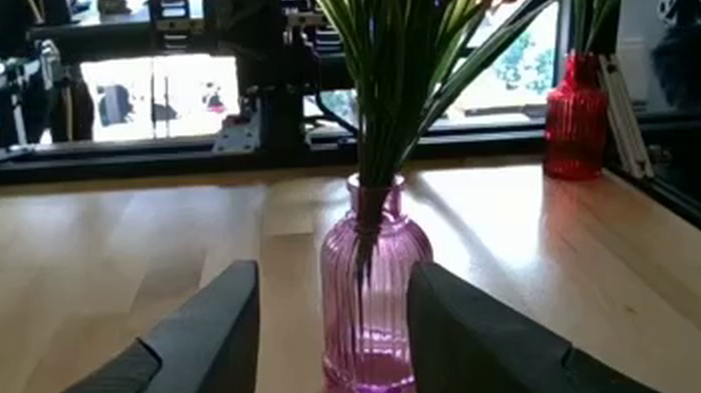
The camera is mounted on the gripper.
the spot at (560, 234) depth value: 609mm
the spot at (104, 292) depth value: 518mm
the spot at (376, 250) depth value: 360mm
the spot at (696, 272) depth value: 541mm
